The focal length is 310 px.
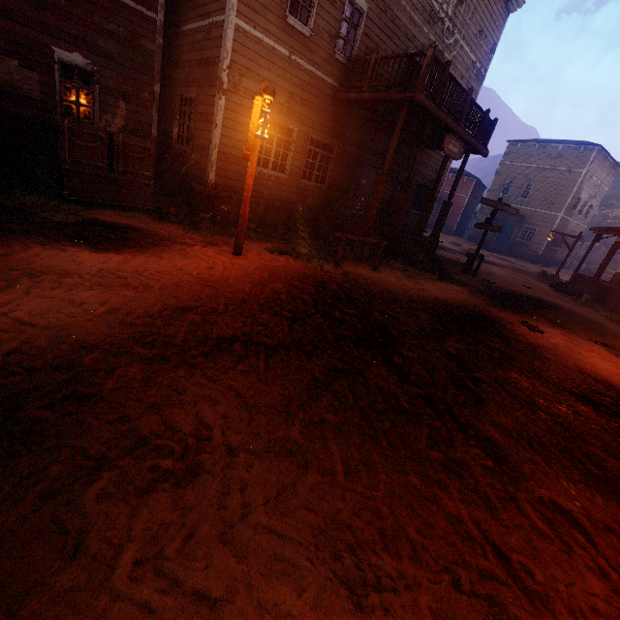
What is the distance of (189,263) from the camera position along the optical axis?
5793 millimetres

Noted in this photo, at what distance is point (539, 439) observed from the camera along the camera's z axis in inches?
135

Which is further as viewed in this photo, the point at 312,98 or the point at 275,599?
the point at 312,98

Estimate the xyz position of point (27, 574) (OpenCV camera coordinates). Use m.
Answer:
(-1.29, 1.21, 1.42)

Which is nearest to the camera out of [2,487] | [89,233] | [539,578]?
[2,487]

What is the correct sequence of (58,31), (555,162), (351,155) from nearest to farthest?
(58,31)
(351,155)
(555,162)

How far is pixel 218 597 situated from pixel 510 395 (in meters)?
4.19

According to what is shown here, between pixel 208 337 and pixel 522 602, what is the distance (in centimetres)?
335

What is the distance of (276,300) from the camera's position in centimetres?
524

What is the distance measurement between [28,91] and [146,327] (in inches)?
349

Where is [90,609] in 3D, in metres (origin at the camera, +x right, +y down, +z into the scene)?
(-0.96, 1.32, 1.36)

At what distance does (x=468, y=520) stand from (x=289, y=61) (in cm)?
1106

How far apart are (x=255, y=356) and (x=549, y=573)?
292cm

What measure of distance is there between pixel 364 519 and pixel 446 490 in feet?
2.68

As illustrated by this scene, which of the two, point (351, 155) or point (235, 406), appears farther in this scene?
point (351, 155)

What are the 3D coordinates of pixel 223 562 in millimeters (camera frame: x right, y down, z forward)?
(-457, 1332, 1636)

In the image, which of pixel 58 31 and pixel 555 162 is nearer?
pixel 58 31

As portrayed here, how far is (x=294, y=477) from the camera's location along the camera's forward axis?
7.32ft

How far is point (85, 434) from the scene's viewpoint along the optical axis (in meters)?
2.12

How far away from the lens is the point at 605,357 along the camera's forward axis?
23.2ft

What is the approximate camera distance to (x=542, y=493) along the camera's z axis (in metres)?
2.67

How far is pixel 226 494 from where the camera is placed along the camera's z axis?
1995mm

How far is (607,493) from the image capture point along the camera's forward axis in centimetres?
292
